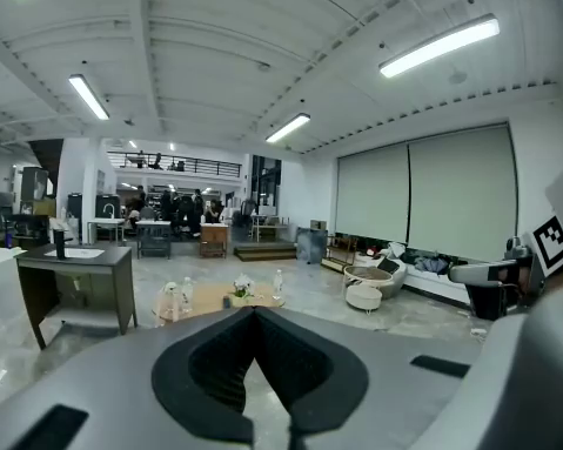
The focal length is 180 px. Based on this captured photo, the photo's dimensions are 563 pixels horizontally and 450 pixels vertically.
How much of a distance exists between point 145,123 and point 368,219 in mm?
5192

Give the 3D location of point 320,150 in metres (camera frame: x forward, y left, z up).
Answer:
(4.497, -1.058, 1.941)

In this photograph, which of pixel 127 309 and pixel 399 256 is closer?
pixel 127 309

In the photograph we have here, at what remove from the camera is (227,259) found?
384.2 cm

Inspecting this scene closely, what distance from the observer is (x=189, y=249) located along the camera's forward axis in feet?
12.460

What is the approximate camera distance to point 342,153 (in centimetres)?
398.3

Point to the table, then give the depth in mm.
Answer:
(216,300), 1189 mm

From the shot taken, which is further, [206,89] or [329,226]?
[329,226]

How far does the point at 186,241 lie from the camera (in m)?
3.887

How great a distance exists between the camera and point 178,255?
3.647 m

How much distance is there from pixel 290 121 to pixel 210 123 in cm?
179.3

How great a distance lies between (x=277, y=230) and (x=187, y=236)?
3.025 meters

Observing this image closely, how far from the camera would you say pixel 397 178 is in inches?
123.40

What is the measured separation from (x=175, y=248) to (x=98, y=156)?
281.3 cm

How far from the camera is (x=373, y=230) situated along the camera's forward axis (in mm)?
3611

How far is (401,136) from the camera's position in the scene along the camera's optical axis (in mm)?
2799

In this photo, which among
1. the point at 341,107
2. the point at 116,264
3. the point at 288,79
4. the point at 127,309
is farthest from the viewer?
the point at 341,107

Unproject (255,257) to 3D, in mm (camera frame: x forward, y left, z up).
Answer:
(3981, 581, -759)
